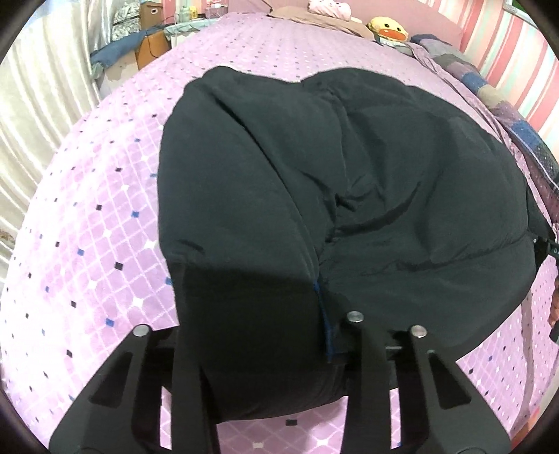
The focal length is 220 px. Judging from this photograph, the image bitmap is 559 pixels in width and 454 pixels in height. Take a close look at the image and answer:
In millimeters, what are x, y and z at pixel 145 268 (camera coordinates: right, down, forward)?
(-118, 40, 165)

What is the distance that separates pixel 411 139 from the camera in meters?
0.175

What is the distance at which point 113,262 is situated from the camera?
0.526 ft

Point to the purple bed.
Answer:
[87, 223]

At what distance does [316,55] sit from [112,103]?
0.535 meters

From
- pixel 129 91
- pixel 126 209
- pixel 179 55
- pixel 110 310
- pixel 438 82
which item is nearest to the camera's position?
pixel 110 310

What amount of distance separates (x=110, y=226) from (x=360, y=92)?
0.995ft

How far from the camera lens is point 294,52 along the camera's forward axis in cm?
46.7

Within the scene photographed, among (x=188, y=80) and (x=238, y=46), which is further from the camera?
(x=238, y=46)

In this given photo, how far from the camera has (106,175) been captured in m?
0.203

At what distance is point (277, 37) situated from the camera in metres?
0.556

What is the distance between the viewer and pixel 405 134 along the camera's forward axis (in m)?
0.176

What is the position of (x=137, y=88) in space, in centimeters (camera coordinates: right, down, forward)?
(-29.2, -28.0, 31.4)

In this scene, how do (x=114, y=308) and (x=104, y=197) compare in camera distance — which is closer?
(x=114, y=308)

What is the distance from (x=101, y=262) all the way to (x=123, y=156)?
143 mm

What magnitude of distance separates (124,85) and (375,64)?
749mm

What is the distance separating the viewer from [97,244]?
0.537ft

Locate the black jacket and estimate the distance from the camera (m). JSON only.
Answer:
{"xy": [349, 195], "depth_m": 0.169}

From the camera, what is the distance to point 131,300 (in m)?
0.149
